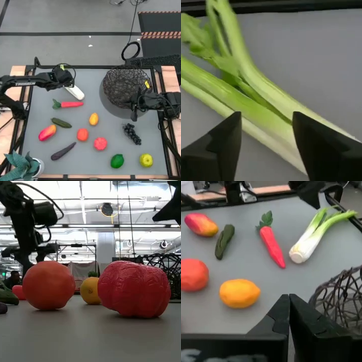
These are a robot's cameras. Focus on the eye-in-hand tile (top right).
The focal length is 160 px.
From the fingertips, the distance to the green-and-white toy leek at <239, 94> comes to 0.064 metres.
